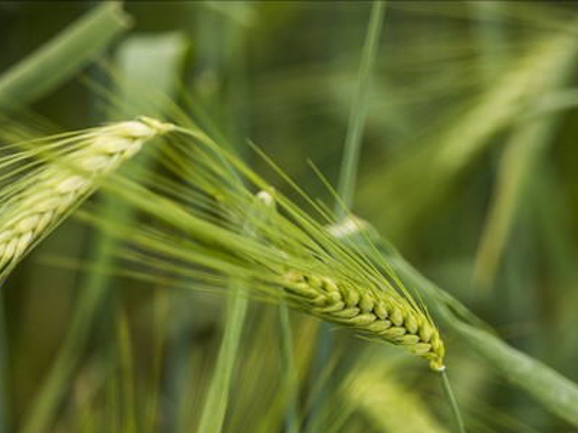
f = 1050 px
How wide is the wheat ear at (x=367, y=314) where the fingers would close on it in mm?
14 mm.
Looking at this picture, how long is the wheat ear at (x=367, y=314)?
(a) 111 mm (b) 60 mm (c) 375 mm (d) 204 mm
b
